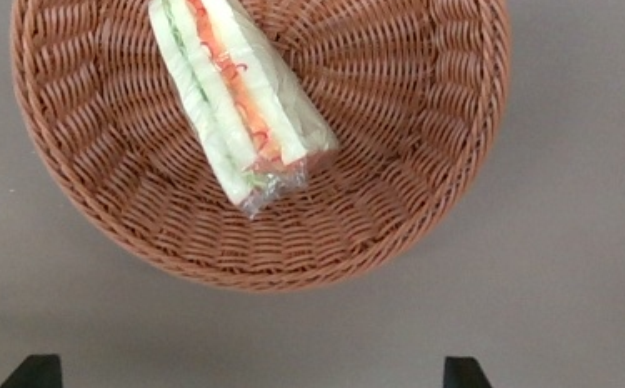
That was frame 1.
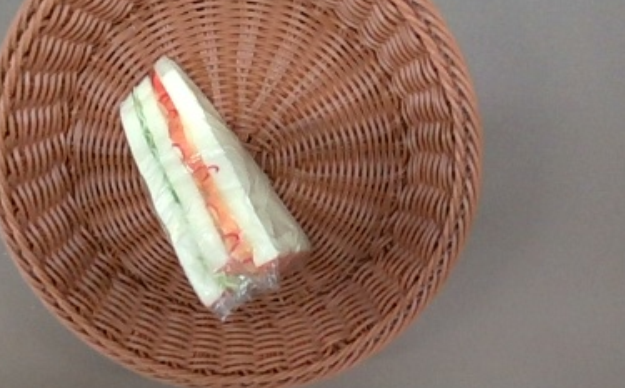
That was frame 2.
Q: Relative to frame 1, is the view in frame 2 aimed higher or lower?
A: Higher.
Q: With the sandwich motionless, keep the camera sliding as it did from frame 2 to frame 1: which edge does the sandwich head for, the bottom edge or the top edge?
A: The top edge.
